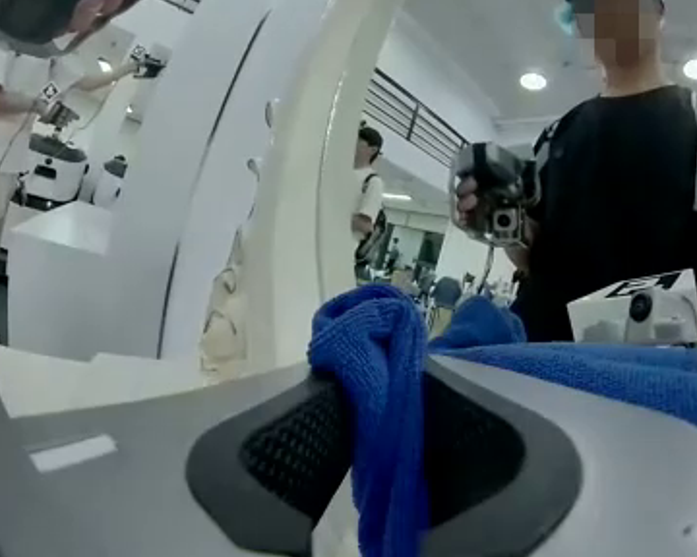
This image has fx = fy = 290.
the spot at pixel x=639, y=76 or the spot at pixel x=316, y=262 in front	spot at pixel x=316, y=262
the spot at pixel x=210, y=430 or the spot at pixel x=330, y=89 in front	spot at pixel x=210, y=430
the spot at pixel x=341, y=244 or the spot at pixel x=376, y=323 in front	spot at pixel x=376, y=323
